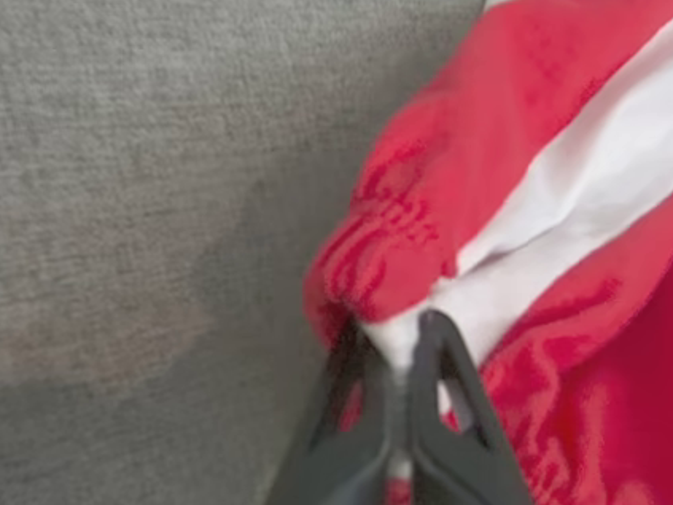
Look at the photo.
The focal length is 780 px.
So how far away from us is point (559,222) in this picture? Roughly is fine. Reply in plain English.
The scene depth at point (559,222) is 0.18 m.
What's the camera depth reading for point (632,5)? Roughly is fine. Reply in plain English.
The camera sees point (632,5) at a depth of 0.20 m.
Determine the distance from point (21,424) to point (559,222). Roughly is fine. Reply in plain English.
Point (559,222) lies at a distance from point (21,424) of about 0.12 m.
